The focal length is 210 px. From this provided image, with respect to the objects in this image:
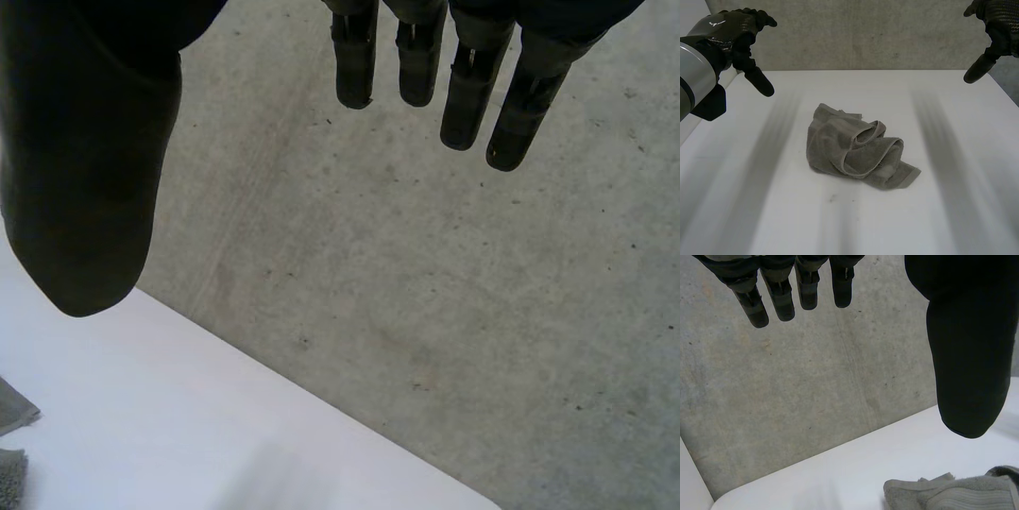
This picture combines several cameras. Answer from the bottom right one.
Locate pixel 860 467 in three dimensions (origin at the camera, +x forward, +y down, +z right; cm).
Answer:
(61.5, 24.7, 3.2)

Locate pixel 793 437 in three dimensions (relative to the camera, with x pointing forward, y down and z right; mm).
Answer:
(708, 181, -194)

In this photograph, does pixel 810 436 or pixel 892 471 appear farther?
pixel 810 436

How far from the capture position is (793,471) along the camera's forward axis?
0.679 meters

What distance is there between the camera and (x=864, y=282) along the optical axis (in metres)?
0.701

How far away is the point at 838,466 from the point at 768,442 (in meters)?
0.247

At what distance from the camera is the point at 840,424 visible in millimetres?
746

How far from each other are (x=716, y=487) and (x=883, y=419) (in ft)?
1.986

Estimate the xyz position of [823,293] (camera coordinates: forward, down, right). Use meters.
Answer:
(0.672, -0.294, -0.085)

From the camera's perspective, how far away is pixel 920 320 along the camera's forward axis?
2.534ft

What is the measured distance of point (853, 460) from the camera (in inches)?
25.74

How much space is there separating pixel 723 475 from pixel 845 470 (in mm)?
402

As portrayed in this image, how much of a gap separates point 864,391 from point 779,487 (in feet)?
1.345

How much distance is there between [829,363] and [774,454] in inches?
14.22

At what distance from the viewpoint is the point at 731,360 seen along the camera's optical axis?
2.063 feet

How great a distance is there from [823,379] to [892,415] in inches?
11.83

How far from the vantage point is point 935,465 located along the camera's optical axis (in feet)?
1.808

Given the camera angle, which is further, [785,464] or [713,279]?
[785,464]

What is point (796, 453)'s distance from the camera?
0.719m

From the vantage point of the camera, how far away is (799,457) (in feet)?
2.370
